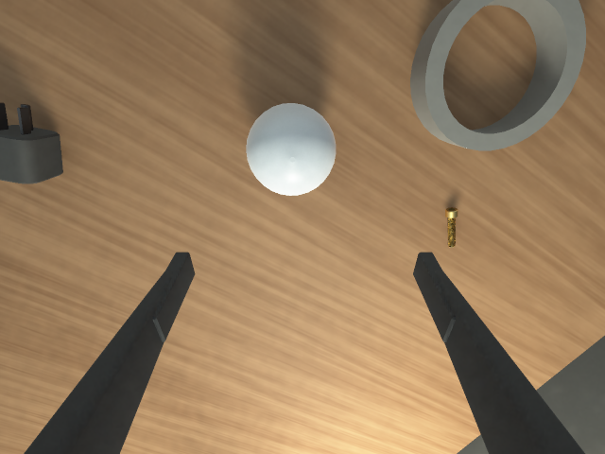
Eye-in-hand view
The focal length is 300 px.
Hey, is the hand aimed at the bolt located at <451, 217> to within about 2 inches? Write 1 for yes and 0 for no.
0

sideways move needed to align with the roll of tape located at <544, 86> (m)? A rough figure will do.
0.16 right

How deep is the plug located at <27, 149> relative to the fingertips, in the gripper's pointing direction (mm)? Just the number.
89

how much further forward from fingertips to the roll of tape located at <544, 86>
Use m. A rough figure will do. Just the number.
0.13

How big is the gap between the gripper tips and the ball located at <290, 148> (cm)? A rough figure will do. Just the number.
8

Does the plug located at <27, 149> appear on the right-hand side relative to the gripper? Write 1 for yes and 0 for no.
0

